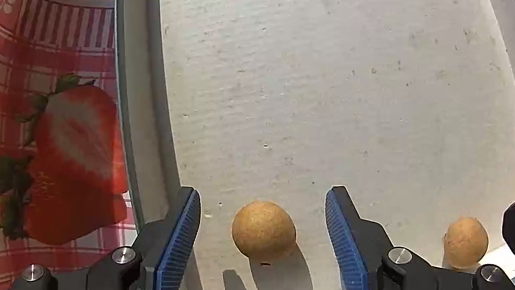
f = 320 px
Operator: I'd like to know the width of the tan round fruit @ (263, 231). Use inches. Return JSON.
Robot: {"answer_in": 0.9}
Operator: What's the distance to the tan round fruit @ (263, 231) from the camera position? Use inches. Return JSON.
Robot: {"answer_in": 4.4}
